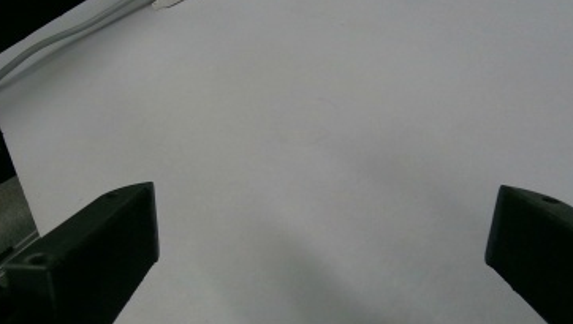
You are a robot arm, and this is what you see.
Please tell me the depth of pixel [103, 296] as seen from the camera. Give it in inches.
2.7 in
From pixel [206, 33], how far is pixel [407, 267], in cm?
27.0 cm
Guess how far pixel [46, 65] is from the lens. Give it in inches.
15.7 in
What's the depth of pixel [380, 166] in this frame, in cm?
17.7 cm
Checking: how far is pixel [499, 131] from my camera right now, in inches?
6.6 in
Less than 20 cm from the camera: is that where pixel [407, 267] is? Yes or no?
yes
